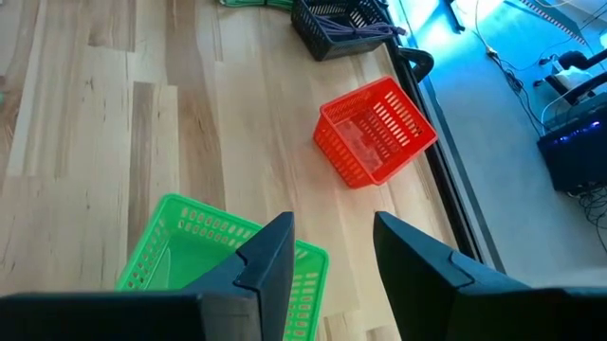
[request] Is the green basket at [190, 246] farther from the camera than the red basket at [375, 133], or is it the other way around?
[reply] In this photo, of the green basket at [190, 246] and the red basket at [375, 133], the more distant one is the red basket.
